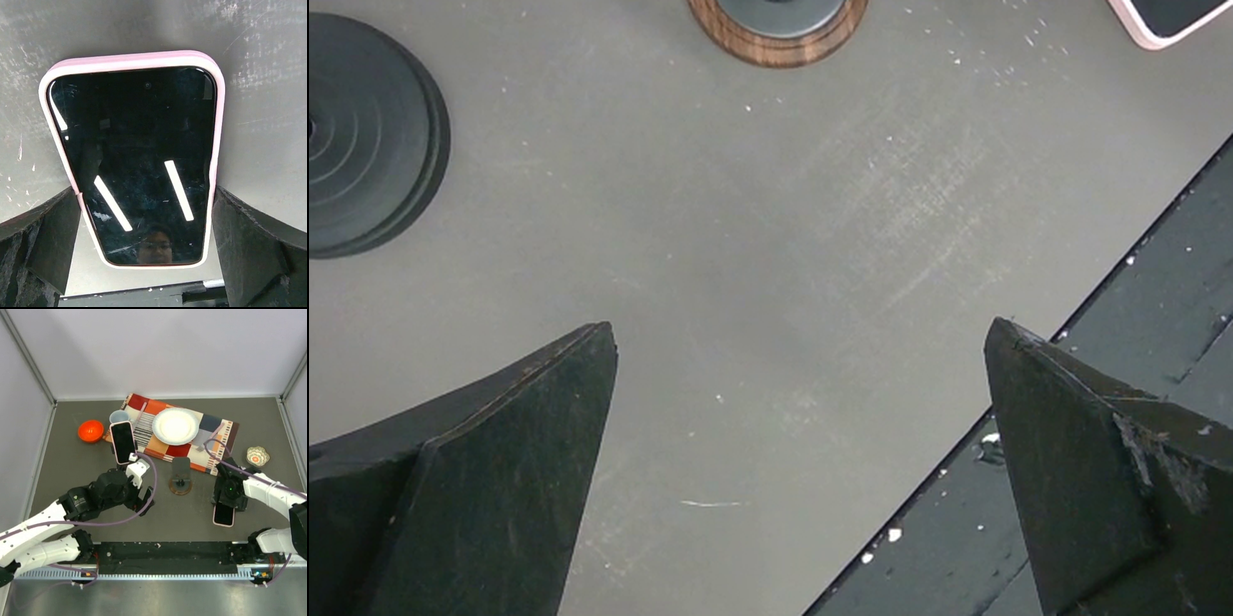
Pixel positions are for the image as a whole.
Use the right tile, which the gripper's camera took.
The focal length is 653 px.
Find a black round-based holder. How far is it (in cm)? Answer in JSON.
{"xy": [336, 130], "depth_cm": 28.4}
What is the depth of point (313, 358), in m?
0.294
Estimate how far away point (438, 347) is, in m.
0.300
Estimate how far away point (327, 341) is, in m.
0.296
